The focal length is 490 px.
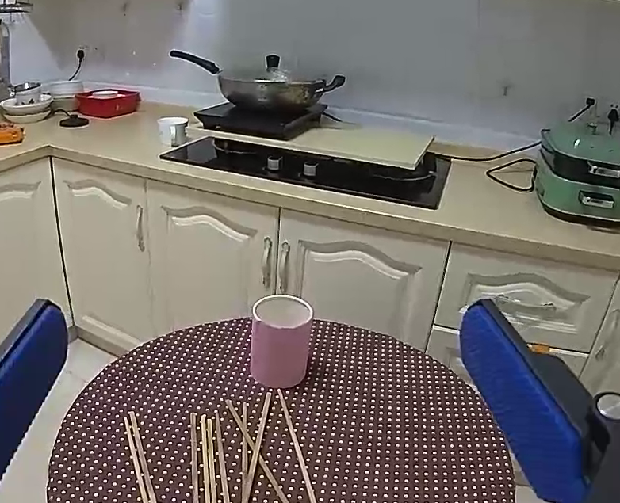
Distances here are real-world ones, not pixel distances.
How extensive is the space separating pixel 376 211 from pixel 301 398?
0.507m

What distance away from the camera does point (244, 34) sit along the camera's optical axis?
1.538m

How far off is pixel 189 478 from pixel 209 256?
2.643 feet

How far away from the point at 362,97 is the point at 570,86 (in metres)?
0.665

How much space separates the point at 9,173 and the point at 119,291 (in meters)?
0.500

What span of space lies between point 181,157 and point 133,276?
0.401 metres

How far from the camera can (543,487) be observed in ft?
0.258

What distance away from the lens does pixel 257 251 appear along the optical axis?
3.904ft

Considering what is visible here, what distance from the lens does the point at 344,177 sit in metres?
1.198

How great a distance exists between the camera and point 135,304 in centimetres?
145.3

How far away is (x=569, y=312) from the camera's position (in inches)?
38.04

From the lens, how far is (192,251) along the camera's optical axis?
127.2cm

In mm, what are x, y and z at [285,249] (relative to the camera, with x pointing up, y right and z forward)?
(6, -59, 1156)

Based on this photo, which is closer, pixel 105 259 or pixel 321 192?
pixel 321 192

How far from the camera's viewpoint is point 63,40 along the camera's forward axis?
5.850 feet

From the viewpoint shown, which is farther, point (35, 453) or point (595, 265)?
point (35, 453)

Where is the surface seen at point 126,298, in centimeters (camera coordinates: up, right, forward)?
(-16.0, -56.9, 145.5)

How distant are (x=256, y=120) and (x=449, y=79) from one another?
2.002 ft

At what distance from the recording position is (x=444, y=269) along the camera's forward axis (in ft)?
3.385

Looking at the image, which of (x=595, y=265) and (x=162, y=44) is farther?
(x=162, y=44)

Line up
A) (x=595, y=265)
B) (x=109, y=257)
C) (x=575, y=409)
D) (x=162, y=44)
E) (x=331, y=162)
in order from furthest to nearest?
1. (x=162, y=44)
2. (x=109, y=257)
3. (x=331, y=162)
4. (x=595, y=265)
5. (x=575, y=409)

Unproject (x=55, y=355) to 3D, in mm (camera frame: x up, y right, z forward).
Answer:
(-27, -59, 102)

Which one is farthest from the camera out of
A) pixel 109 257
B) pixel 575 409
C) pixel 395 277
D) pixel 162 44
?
pixel 162 44
